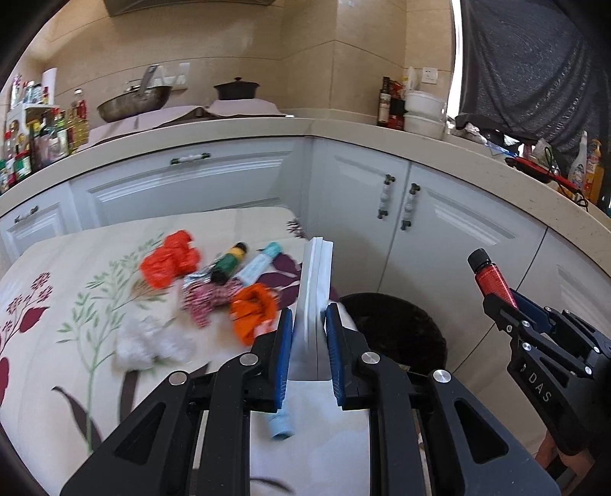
<question>How far is the spot at pixel 154,234 from where the picture was taken? Answer in a sentence.</question>
<answer>I'd say 13.7 inches.</answer>
<question>does the spot at pixel 156,264 sit closer to the lens than the spot at pixel 340,427 does
Return a boolean.</question>
<answer>False</answer>
<question>Does the spot at pixel 240,198 lie beyond 60 inches of the camera? Return a boolean.</question>
<answer>False</answer>
